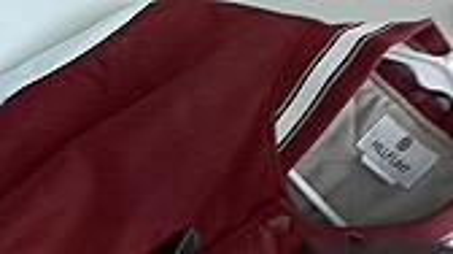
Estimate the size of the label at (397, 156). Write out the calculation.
True size ~ 5.0 cm
Endpoints: (369, 134), (419, 174)
Size in pixels = sqrt((419 - 369)**2 + (174 - 134)**2) = 64 px
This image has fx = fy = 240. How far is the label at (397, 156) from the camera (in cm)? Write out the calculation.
Depth = focal length * true size / size in pixels = 240 * 5.0 / 64 = 18.8 cm
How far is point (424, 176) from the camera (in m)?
0.193
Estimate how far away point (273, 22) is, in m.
0.212
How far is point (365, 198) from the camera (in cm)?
20.2
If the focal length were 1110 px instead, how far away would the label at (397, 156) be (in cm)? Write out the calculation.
Depth = focal length * true size / size in pixels = 1110 * 5.0 / 64 = 86.7 cm
